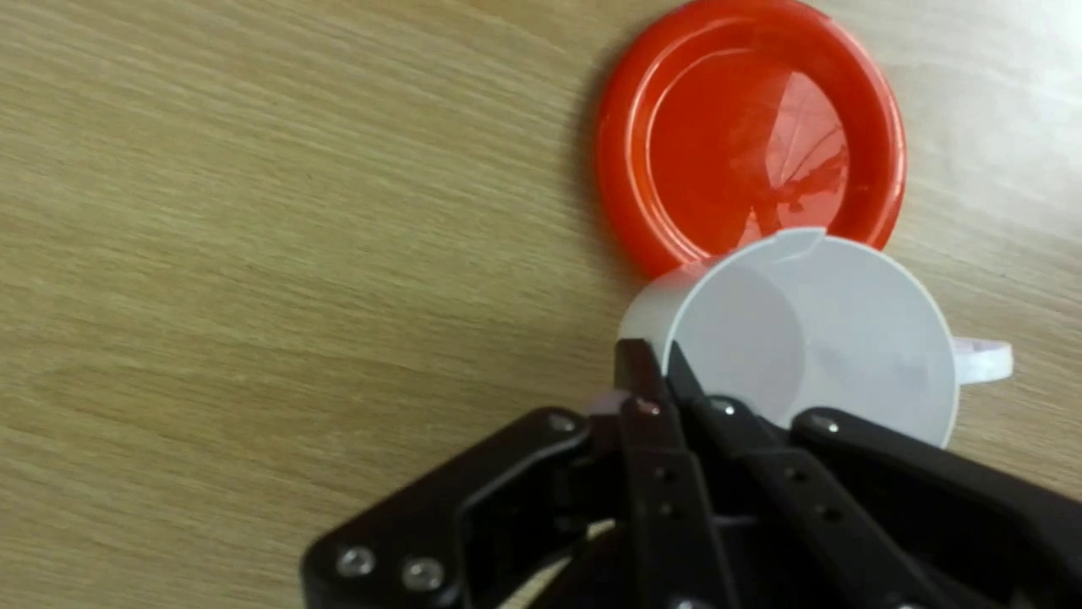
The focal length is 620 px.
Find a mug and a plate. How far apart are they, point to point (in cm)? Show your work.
Mug: at (879, 329), depth ≈ 18.9 cm
Plate: at (709, 161), depth ≈ 25.5 cm
Difference in the image plane ≈ 7.5 cm
Depth difference = 25.5 − 18.9 = 6.6 cm
Distance = √(difference in the image plane² + depth difference²) = √(7.5² + 6.6²) = 10.0 cm
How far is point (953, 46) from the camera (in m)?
0.278
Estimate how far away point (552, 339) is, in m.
0.246
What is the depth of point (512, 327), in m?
0.244
